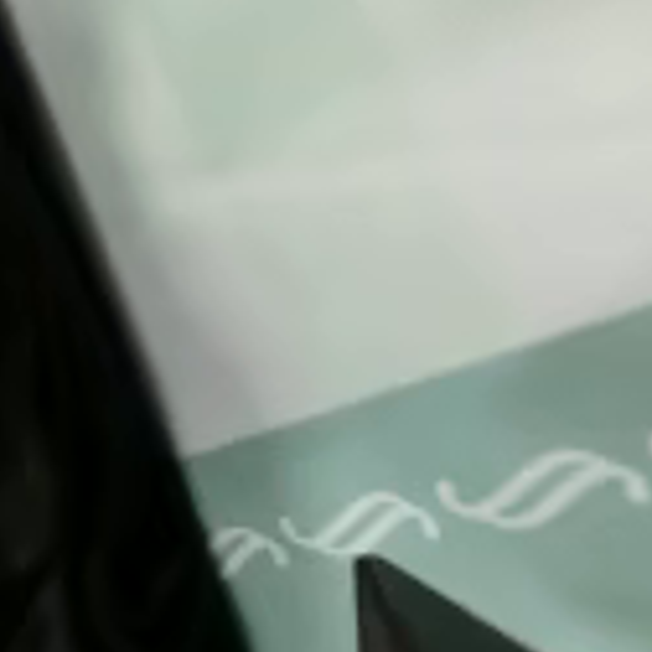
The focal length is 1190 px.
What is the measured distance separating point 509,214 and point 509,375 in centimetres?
2.4

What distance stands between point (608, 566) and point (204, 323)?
0.271 feet

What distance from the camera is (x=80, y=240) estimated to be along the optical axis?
0.230m

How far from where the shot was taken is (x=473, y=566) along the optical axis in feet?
0.636

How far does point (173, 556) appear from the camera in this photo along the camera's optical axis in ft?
0.795

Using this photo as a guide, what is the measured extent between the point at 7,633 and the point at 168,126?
3.70 inches

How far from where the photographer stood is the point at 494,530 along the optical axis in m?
0.189

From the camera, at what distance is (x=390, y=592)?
177 millimetres

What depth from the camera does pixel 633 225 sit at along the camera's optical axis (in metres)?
0.160

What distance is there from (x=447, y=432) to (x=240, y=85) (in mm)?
65

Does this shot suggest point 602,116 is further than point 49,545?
No

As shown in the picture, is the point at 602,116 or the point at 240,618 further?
the point at 240,618

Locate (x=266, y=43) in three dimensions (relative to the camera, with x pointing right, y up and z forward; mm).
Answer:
(-10, 45, 189)

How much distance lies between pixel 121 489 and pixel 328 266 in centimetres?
7.3

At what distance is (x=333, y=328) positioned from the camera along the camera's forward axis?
7.75 inches

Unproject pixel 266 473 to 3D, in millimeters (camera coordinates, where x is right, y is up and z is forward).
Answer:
(-11, -27, 218)

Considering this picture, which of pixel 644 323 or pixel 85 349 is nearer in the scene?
pixel 644 323

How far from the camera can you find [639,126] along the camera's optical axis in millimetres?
156

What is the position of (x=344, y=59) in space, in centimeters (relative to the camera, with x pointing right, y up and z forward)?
(0.3, 4.0, 18.1)

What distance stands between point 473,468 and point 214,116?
72 mm

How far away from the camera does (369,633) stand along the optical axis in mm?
182
